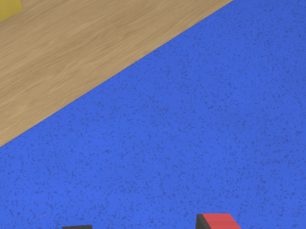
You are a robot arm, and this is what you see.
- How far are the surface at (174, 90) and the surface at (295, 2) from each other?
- Approximately 26.8 centimetres
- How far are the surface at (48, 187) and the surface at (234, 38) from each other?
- Approximately 35.3 centimetres
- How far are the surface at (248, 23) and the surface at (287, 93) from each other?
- Approximately 13.2 centimetres
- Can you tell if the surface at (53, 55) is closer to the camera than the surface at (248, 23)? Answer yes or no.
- No
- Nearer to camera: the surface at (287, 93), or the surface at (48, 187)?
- The surface at (48, 187)
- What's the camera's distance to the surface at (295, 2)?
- Approximately 63.3 centimetres
